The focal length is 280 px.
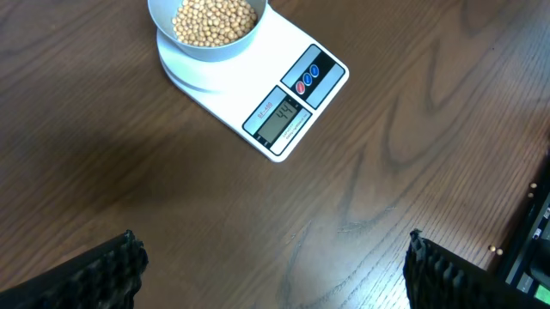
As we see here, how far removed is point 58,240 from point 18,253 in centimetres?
4.1

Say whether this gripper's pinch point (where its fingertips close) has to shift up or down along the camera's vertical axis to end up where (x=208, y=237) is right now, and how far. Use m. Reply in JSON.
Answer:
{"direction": "down", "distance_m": 0.058}

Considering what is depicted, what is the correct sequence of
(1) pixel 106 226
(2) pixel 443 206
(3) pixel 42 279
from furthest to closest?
(2) pixel 443 206, (1) pixel 106 226, (3) pixel 42 279

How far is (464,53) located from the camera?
0.39m

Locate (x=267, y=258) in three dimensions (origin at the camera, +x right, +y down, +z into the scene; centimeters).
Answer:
(-1.0, 11.5, 30.9)

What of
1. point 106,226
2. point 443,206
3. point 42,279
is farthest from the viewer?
point 443,206

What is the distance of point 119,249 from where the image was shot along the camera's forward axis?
0.277 ft

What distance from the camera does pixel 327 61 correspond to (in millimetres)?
348

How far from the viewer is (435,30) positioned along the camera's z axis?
390 millimetres

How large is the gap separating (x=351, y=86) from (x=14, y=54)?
1.398ft

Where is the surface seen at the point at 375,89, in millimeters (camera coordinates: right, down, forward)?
(128, -85, 364)

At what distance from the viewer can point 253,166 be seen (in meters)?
0.33

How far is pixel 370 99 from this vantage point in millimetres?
360

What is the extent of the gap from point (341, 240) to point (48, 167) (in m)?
0.35

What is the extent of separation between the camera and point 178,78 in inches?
12.47

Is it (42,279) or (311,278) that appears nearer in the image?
(42,279)

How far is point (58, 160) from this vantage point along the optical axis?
319mm

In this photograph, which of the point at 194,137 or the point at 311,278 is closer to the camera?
the point at 311,278

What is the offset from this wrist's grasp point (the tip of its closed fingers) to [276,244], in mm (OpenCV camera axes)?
(0, 67, 218)

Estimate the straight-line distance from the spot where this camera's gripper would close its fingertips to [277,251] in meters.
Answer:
0.23

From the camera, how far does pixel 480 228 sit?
332 millimetres

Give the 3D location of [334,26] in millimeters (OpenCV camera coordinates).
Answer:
(79, -177, 381)

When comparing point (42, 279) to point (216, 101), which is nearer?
point (42, 279)

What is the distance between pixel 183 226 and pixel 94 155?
13.5cm

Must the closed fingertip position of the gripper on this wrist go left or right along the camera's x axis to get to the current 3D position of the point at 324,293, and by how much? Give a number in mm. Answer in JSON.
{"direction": "right", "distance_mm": 53}

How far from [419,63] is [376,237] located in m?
0.24

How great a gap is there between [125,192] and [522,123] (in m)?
0.51
